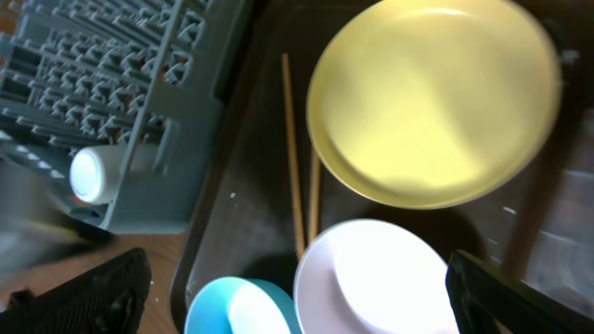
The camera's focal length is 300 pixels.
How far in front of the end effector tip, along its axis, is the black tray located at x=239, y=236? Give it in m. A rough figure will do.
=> 0.19 m or so.
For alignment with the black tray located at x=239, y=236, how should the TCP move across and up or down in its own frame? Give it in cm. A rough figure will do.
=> You'd move 6 cm to the left and 13 cm down.
